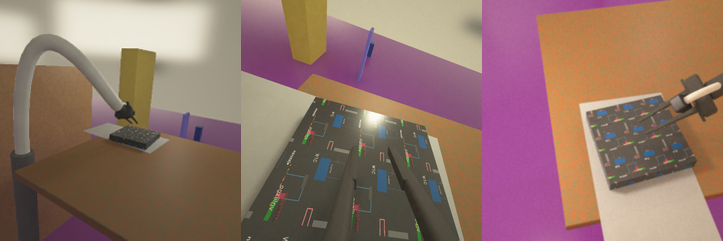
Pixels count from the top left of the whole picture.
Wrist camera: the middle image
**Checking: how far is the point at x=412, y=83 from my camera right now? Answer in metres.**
2.18

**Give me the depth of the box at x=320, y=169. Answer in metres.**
0.13

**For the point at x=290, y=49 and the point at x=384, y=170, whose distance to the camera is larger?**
point at x=290, y=49

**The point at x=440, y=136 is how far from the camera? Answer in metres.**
0.26

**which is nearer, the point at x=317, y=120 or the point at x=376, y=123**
point at x=317, y=120

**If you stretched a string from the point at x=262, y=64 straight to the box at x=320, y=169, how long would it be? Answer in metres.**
1.95

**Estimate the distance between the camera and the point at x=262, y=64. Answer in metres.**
1.45

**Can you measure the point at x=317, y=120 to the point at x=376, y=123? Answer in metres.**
0.09

